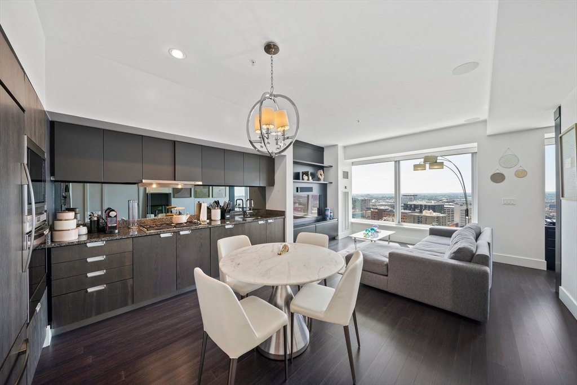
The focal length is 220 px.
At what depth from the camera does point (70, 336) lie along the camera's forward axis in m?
2.04

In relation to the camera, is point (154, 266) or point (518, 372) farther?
point (154, 266)

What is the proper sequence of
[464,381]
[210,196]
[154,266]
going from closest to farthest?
[464,381]
[154,266]
[210,196]

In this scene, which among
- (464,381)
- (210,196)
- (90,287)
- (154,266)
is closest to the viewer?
(464,381)

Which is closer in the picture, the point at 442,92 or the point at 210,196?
the point at 442,92

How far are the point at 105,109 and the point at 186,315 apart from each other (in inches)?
91.6

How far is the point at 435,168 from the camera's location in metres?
4.50

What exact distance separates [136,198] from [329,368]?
9.60 ft

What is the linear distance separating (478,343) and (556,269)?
2072 millimetres

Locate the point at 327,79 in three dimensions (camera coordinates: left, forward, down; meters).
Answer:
(-0.46, 2.63, -1.34)

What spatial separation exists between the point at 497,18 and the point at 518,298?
311 centimetres

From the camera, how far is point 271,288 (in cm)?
303

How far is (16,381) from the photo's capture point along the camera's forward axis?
1123 mm

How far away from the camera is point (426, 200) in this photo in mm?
5500

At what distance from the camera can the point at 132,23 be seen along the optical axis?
1775 millimetres

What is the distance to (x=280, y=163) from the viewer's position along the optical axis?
4363mm

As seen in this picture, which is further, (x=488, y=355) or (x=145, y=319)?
(x=145, y=319)

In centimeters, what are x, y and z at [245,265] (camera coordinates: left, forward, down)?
(34, 178, 58)

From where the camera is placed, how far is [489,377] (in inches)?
61.5

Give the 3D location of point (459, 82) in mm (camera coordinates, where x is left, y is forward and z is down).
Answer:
(-2045, 2646, -1321)

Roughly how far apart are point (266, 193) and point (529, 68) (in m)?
3.85

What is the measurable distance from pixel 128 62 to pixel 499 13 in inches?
123

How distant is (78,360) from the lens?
69.2 inches
